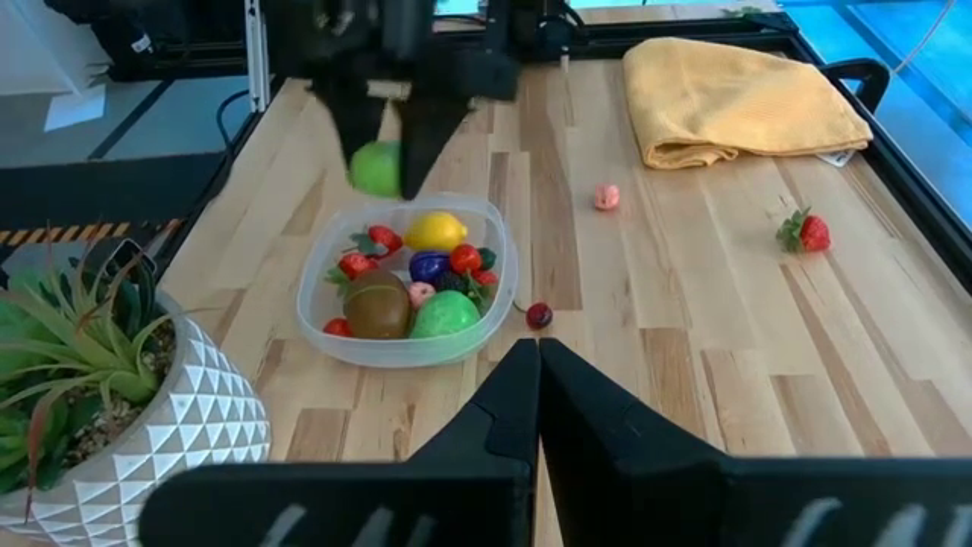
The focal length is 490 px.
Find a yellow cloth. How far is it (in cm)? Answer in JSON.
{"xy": [723, 99], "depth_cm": 54.6}
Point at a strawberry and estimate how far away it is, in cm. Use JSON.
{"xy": [801, 234], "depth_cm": 43.3}
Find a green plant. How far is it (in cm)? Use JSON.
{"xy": [82, 318], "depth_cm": 21.8}
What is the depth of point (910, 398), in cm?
34.6
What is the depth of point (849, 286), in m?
0.414
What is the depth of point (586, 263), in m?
0.447
